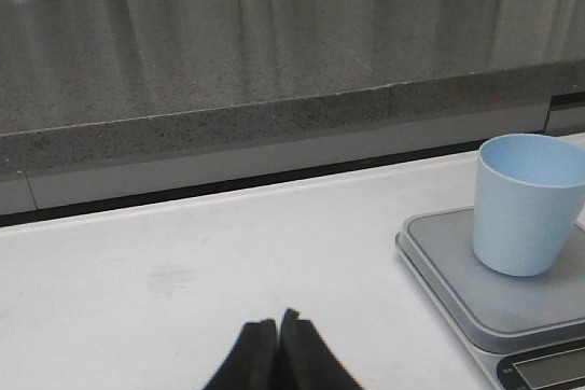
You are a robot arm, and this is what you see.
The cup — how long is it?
~10.3 cm
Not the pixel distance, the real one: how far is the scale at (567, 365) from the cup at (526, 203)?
~10.8 cm
